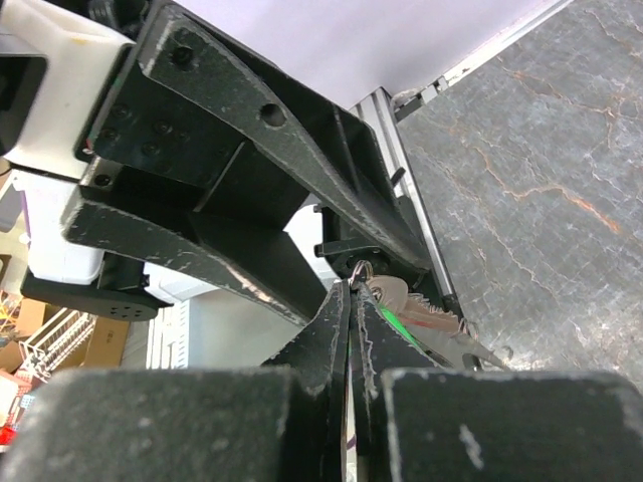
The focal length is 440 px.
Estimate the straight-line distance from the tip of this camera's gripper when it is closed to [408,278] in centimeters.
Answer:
3.7

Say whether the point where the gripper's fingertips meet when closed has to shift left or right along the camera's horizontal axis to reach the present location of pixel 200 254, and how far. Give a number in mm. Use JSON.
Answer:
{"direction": "left", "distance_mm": 58}

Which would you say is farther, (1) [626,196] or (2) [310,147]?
(1) [626,196]

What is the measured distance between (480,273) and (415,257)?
32.1cm

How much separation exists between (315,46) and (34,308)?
2634 mm

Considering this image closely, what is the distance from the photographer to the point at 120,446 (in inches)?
1.23

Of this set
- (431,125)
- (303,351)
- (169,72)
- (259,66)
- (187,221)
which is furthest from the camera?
(431,125)

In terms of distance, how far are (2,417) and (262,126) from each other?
2.89 meters

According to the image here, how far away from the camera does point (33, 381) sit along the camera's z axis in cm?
240.0

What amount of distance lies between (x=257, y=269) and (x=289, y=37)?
491 millimetres

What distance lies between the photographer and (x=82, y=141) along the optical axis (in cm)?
16.4

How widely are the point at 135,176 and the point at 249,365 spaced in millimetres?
499

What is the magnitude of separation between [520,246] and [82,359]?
103.77 inches

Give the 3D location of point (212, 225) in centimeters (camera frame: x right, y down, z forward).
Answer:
(-4.6, -0.7, 19.0)

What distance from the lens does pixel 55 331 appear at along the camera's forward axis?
245.6 cm

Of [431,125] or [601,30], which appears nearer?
[601,30]

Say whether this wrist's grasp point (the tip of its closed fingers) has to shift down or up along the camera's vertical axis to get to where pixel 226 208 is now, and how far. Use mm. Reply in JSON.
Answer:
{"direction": "up", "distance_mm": 32}

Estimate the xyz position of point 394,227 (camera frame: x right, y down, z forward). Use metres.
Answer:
(0.028, -0.005, 0.165)

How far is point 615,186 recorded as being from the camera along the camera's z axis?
0.39 metres

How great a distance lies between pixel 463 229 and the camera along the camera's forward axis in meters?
0.48

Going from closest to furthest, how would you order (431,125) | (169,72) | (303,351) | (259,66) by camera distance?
(303,351) → (169,72) → (259,66) → (431,125)

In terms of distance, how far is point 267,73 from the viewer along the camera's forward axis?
163 millimetres

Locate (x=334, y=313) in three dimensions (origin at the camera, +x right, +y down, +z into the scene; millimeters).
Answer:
(4, 19, 113)

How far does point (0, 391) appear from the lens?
2377mm

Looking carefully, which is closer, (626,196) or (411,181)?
(626,196)

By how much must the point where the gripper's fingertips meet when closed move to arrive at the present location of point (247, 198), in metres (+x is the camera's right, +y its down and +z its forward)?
(-0.043, -0.037, 0.051)

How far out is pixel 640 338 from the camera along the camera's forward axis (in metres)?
0.34
